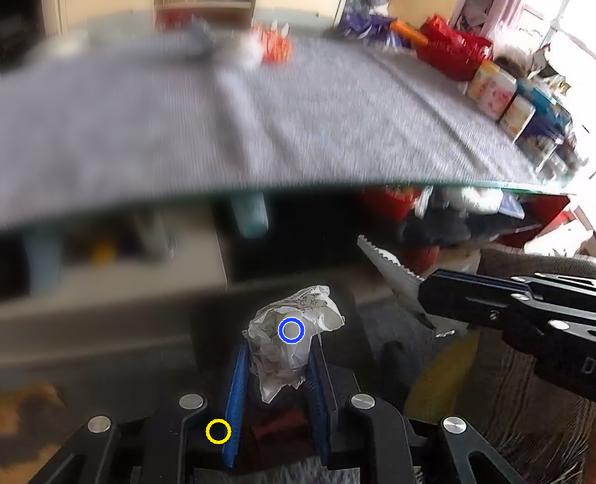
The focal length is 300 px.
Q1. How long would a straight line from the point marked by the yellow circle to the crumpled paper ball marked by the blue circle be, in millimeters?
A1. 50 millimeters

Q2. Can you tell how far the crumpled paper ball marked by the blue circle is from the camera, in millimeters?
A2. 108 millimeters

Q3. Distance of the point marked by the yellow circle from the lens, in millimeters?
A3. 64 millimeters

